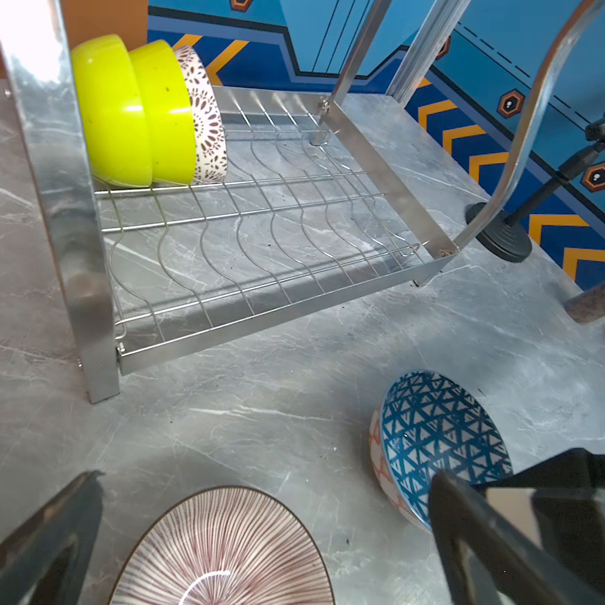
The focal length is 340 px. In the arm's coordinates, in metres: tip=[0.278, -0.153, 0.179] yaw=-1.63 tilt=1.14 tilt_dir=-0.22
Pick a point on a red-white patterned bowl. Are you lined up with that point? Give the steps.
Red-white patterned bowl: at (209, 127)
Where the gripper would land, going straight down: (196, 529)
Offset right in the image ≈ -0.034 m, after correcting for the viewing angle (in raw pixels, the point is right of the landing spot)
Offset up in the image ≈ 0.262 m
Image right, in the arm's axes = (cos(yaw), sin(yaw)) = (cos(-1.63), sin(-1.63)) = (-0.059, -0.998)
Image up, in the arm's axes = (-sin(yaw), cos(yaw)) = (0.998, -0.059)
Move = offset right × image right + offset up × image up = -0.034 × (-0.059, -0.998) + 0.262 × (0.998, -0.059) = (0.263, 0.018) m
Goal = tip + move = (0.278, -0.153) + (0.263, 0.018) = (0.541, -0.135) m
Length of the move = √(0.263² + 0.018²) = 0.264 m
Lined up (within 0.02 m)? 0.264 ≥ 0.02, so no
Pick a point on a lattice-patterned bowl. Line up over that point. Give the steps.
Lattice-patterned bowl: at (431, 429)
Where the gripper would land, going straight down: (196, 529)
Offset right in the image ≈ 0.196 m
Offset up in the image ≈ 0.073 m
Image right, in the arm's axes = (cos(yaw), sin(yaw)) = (cos(-1.63), sin(-1.63)) = (-0.059, -0.998)
Image up, in the arm's axes = (-sin(yaw), cos(yaw)) = (0.998, -0.059)
Move = offset right × image right + offset up × image up = 0.196 × (-0.059, -0.998) + 0.073 × (0.998, -0.059) = (0.061, -0.200) m
Goal = tip + move = (0.278, -0.153) + (0.061, -0.200) = (0.339, -0.353) m
Length of the move = √(0.061² + (-0.200)²) = 0.209 m
Lined up before the move (within 0.02 m)? 0.209 ≥ 0.02, so no
